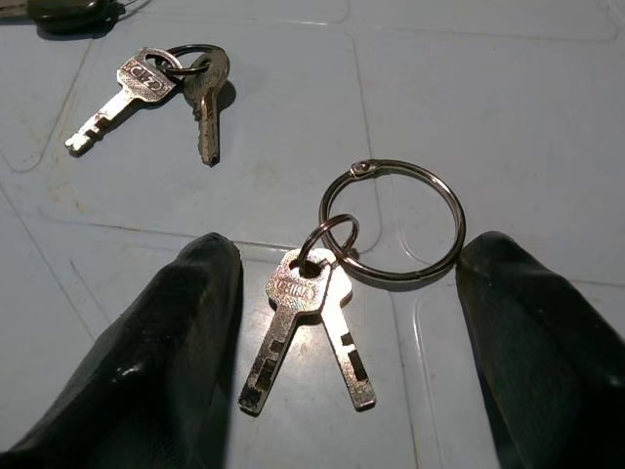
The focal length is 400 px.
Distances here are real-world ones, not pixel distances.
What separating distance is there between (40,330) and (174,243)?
40 mm

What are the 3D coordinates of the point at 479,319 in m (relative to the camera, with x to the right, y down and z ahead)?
(0.040, 0.021, 0.093)

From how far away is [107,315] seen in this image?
0.106m

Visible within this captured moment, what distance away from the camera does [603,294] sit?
0.108 m

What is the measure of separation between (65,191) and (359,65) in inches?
4.60

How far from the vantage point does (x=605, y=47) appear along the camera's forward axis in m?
0.167

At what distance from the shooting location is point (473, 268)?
0.096 m

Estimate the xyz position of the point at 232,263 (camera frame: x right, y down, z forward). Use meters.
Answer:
(-0.019, 0.008, 0.101)

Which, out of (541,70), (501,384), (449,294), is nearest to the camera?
(501,384)

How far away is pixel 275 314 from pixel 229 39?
0.125m

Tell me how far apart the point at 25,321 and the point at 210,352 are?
60mm

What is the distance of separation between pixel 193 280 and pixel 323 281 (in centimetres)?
4.0

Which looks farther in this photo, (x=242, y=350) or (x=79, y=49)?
(x=79, y=49)

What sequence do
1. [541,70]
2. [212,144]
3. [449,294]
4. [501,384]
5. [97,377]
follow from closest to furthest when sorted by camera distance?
[97,377], [501,384], [449,294], [212,144], [541,70]

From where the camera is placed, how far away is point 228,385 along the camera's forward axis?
0.316ft

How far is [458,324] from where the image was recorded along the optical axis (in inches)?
4.08

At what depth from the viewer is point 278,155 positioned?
0.134 meters

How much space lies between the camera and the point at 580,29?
6.84 inches

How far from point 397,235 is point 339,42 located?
9.7 cm

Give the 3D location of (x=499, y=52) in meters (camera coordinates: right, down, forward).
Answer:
(0.080, -0.075, 0.165)

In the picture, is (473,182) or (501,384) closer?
(501,384)

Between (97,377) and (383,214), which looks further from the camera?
(383,214)

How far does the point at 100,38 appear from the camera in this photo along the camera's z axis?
6.68 inches
